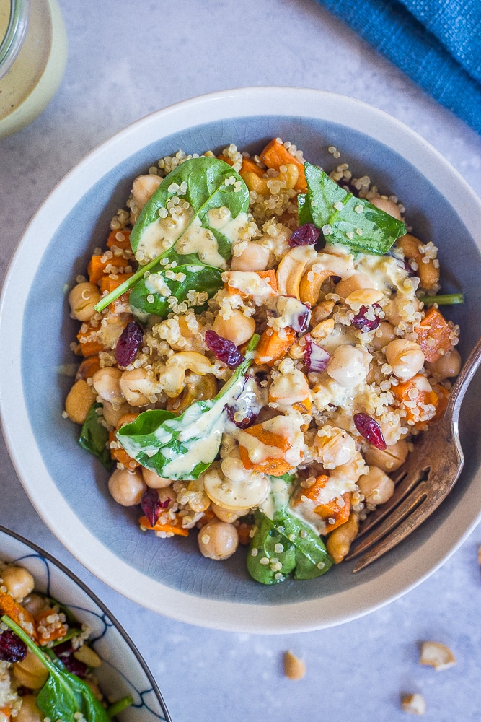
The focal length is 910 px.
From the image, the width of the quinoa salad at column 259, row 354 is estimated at five inches.
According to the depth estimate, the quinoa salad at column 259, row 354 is eleven inches from the camera.
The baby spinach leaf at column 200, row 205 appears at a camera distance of eleven inches.
